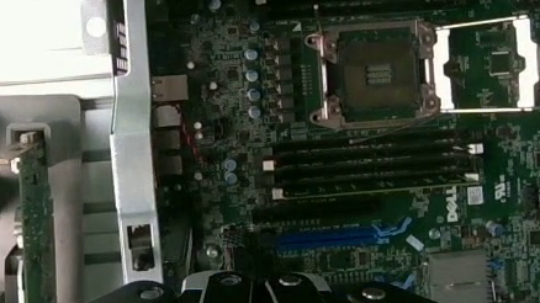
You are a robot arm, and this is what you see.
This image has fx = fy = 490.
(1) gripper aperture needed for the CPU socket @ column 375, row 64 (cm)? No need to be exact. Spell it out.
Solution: Eight centimetres.
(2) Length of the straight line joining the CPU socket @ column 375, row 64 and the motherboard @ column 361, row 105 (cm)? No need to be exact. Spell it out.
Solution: Three centimetres.
